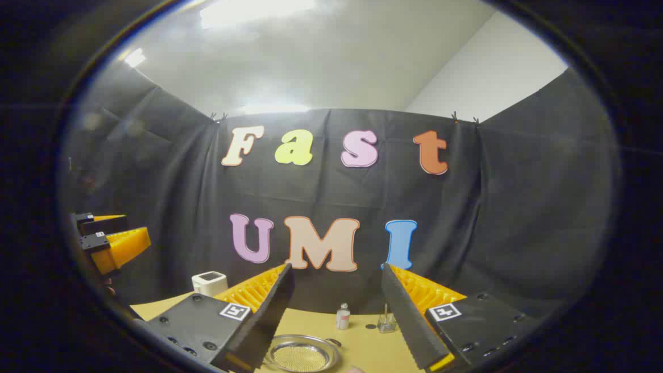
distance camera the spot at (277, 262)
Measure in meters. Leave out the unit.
0.816
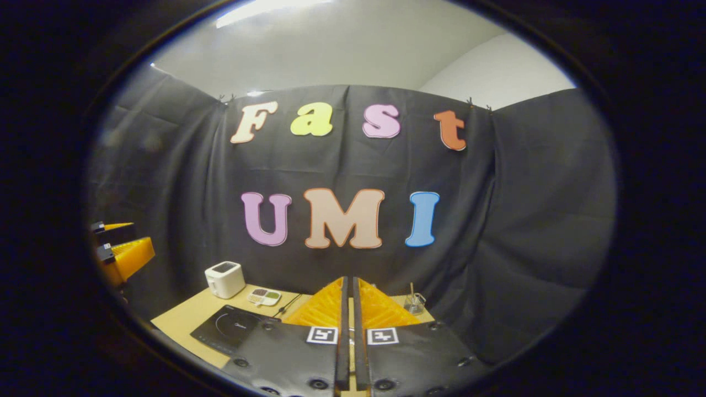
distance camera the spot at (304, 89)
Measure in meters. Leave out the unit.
0.779
